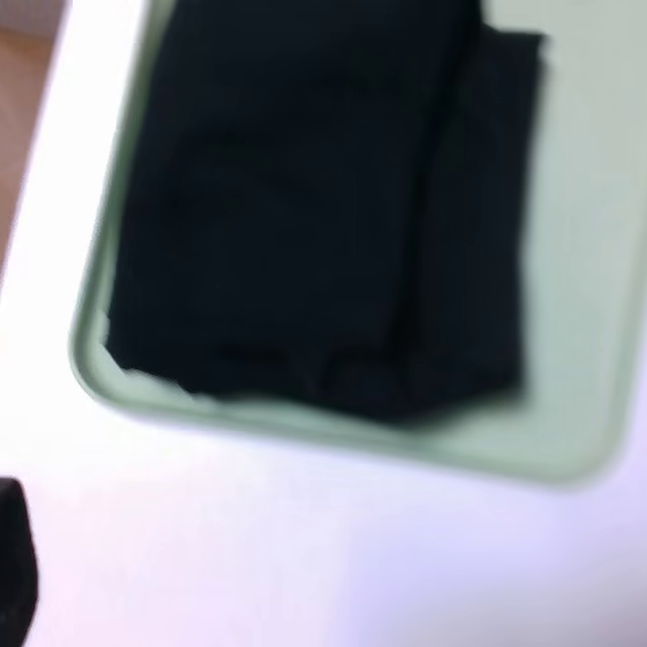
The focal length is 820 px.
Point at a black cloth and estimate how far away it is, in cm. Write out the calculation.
Location: (321, 239)
Edge pixels: (129, 192), (520, 215)
Size in the image = √((520 - 129)² + (215 - 192)²) = 392 px
Real size ≈ 18.6 cm
Distance from the camera = focal length × real size / size in the image = 820 × 18.6 / 392 = 38.9 cm
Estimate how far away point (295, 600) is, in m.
0.39
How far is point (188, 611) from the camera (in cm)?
39.0
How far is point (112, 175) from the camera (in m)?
0.41
